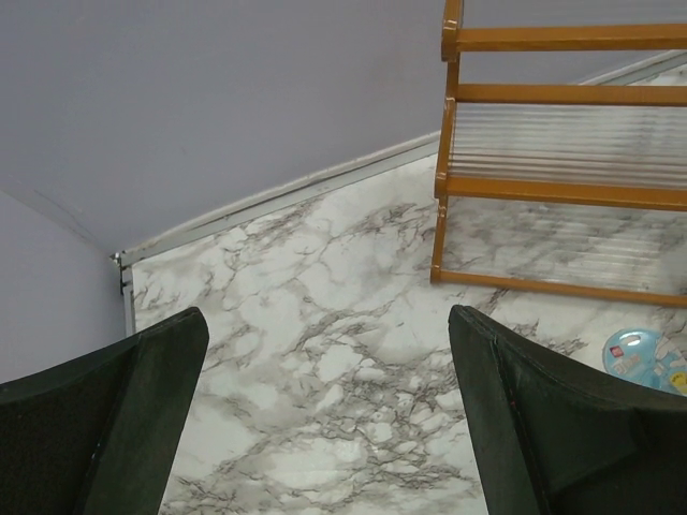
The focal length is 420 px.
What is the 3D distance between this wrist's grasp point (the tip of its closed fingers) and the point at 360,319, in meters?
0.40

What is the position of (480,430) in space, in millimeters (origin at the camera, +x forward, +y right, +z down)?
(118, 37, 47)

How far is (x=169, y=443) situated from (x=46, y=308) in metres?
0.51

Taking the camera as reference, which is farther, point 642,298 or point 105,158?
point 105,158

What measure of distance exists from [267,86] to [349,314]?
30.0 cm

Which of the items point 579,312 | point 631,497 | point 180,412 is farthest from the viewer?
point 579,312

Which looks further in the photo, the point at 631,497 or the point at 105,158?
the point at 105,158

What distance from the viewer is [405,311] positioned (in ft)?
1.76

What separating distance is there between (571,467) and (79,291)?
0.66 m

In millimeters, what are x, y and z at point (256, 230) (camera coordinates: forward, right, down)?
(631, -137, -50)

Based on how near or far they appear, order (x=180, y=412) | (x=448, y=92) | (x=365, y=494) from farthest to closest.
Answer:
(x=365, y=494)
(x=448, y=92)
(x=180, y=412)

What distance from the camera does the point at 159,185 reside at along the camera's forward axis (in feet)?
1.94

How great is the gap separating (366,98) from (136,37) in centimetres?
27.9

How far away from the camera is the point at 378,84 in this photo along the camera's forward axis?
1.797 feet

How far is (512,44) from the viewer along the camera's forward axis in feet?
1.00

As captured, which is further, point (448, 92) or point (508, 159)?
point (508, 159)

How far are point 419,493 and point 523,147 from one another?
1.514 feet

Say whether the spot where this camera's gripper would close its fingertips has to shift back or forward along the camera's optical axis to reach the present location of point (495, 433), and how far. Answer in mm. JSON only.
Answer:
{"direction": "back", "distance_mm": 43}

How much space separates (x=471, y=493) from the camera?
441mm

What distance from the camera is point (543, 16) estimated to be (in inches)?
18.71

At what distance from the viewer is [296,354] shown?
539 millimetres

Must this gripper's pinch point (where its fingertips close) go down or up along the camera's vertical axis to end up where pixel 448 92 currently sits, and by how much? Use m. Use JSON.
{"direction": "up", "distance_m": 0.193}

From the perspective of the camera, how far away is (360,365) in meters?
0.52

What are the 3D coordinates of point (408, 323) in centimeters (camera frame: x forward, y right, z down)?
(53.0, 7.7, 7.6)

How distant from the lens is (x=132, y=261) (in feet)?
2.16

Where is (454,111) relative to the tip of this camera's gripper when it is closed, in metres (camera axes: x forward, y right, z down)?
(0.286, 0.119, -0.177)

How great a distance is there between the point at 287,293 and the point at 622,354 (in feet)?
1.35
